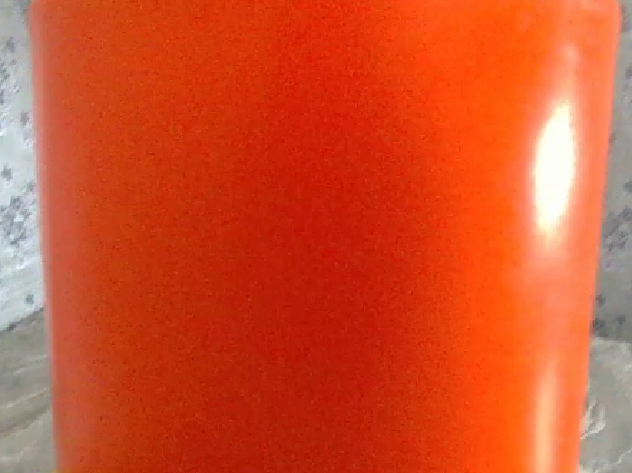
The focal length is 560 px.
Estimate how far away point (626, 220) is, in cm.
59.0
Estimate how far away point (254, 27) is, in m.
0.040
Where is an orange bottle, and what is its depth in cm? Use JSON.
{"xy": [323, 142], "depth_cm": 4.1}
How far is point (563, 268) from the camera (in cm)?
4.7
